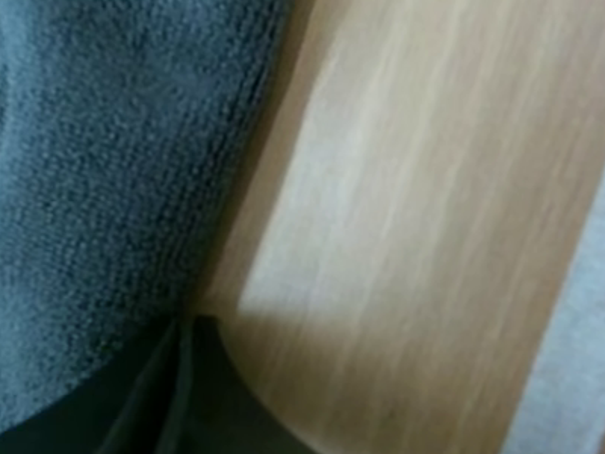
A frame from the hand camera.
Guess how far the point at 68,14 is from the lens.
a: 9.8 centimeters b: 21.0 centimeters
a
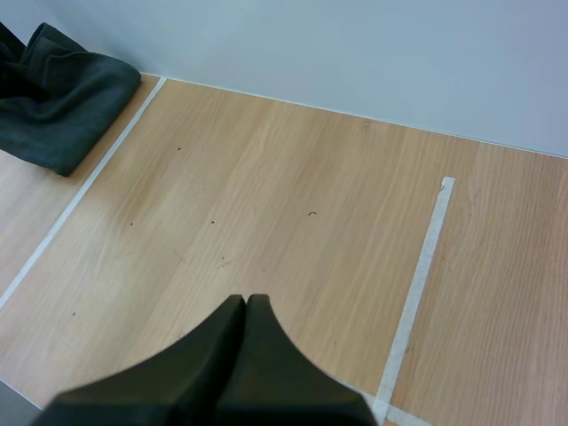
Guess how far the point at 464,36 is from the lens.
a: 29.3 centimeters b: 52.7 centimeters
a
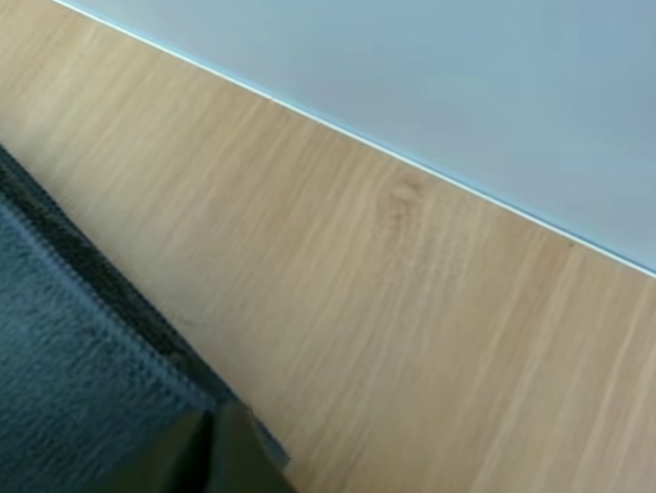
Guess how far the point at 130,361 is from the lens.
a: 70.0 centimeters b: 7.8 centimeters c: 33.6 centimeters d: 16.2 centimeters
d
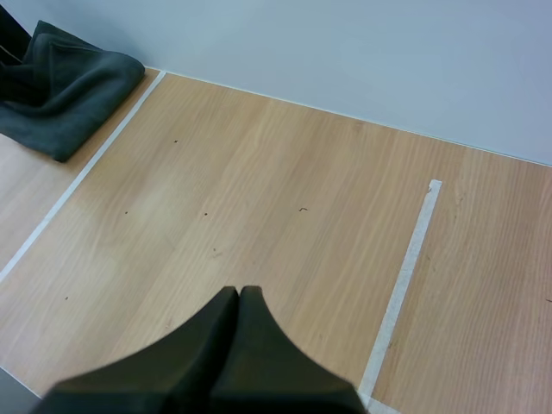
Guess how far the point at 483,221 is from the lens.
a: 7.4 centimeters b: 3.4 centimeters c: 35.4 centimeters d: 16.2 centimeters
c
